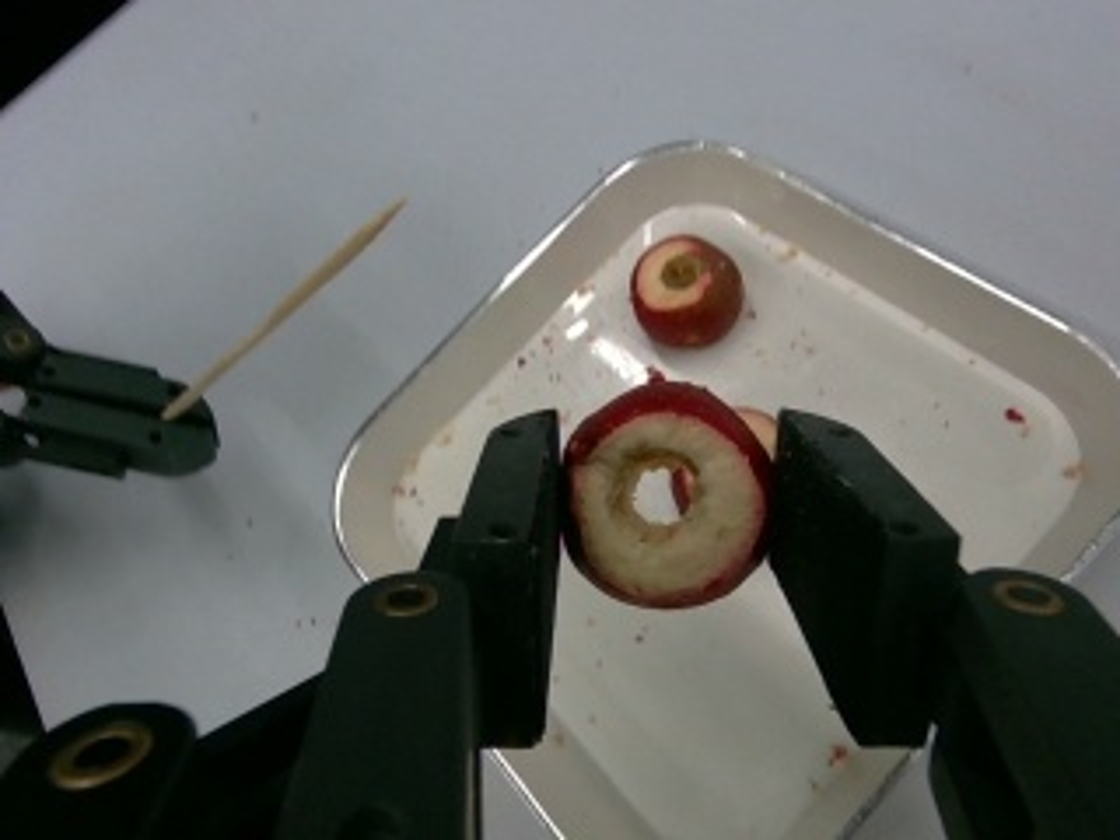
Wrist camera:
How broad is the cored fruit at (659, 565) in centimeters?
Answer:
Approximately 2.2cm
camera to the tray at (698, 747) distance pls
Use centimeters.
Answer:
Approximately 16.5cm
